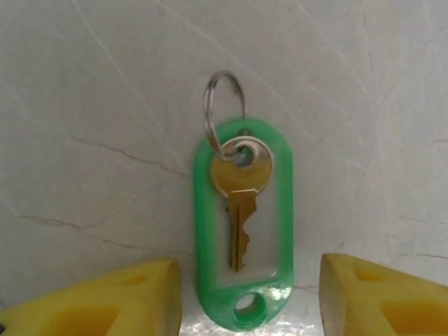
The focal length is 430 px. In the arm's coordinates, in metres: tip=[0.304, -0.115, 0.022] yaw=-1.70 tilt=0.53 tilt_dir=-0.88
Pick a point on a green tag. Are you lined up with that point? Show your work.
Green tag: at (241, 300)
Going straight down, the gripper lands at: (240, 268)
Gap right in the picture ≈ 0.001 m
Gap up in the picture ≈ -0.008 m
Picture right, in the arm's axes = (cos(yaw), sin(yaw)) = (cos(-1.70), sin(-1.70)) = (-0.129, -0.992)
Picture up, in the arm's axes = (-sin(yaw), cos(yaw)) = (0.992, -0.129)
Move = gap right * picture right + gap up * picture up = 0.001 * (-0.129, -0.992) + (-0.008) * (0.992, -0.129) = (-0.008, 0.000) m
Goal = tip + move = (0.304, -0.115) + (-0.008, 0.000) = (0.296, -0.115) m
Length of the move = sqrt((-0.008)^2 + 0.000^2) = 0.008 m
Lined up (within 0.02 m)? 0.008 < 0.02, so yes
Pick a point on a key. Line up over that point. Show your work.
Key: at (241, 181)
Going straight down, the gripper lands at: (240, 268)
Gap right in the picture ≈ -0.001 m
Gap up in the picture ≈ 0.020 m
Picture right, in the arm's axes = (cos(yaw), sin(yaw)) = (cos(-1.70), sin(-1.70)) = (-0.129, -0.992)
Picture up, in the arm's axes = (-sin(yaw), cos(yaw)) = (0.992, -0.129)
Move = gap right * picture right + gap up * picture up = -0.001 * (-0.129, -0.992) + 0.020 * (0.992, -0.129) = (0.020, -0.002) m
Goal = tip + move = (0.304, -0.115) + (0.020, -0.002) = (0.324, -0.117) m
Length of the move = sqrt(0.020^2 + (-0.002)^2) = 0.02010 m
Lined up to begin with (within 0.02 m)? 0.02010 >= 0.02, so no
